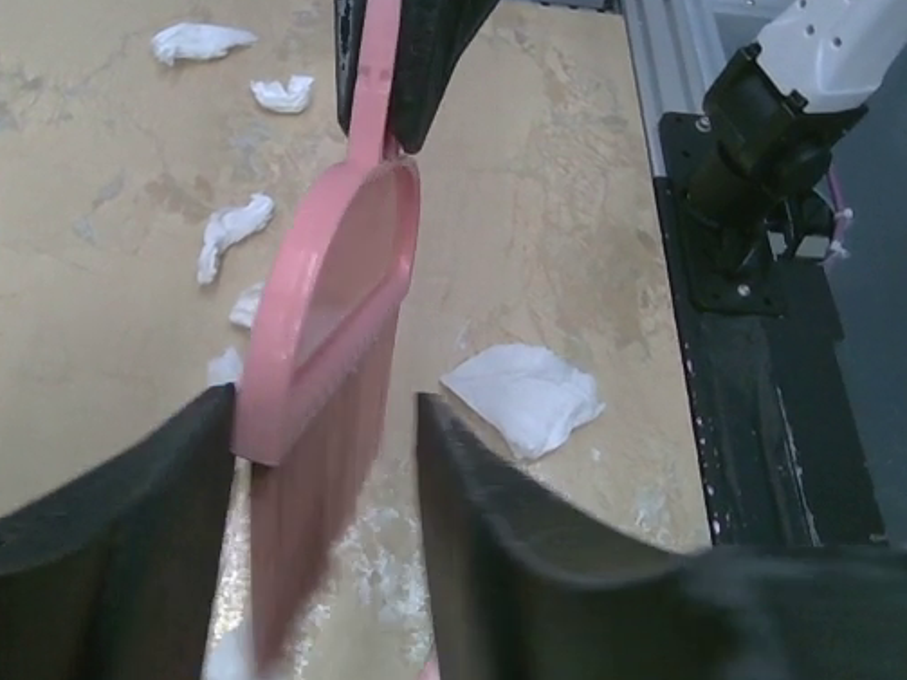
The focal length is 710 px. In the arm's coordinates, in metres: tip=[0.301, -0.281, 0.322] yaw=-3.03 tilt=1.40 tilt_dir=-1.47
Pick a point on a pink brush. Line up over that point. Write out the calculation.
Pink brush: at (312, 390)
Going straight down, the gripper lands at: (324, 415)
Gap right in the image ≈ -0.003 m
Gap up in the image ≈ 0.003 m
Image right, in the arm's axes = (cos(yaw), sin(yaw)) = (cos(-3.03), sin(-3.03)) = (-0.994, -0.111)
Image up, in the arm's axes = (-sin(yaw), cos(yaw)) = (0.111, -0.994)
Move = gap right × image right + gap up × image up = -0.003 × (-0.994, -0.111) + 0.003 × (0.111, -0.994) = (0.003, -0.003) m
Target = tip + move = (0.301, -0.281) + (0.003, -0.003) = (0.304, -0.284) m
Distance to move = √(0.003² + (-0.003)²) = 0.004 m
Lined up before the move (within 0.02 m)? 0.004 < 0.02, so yes
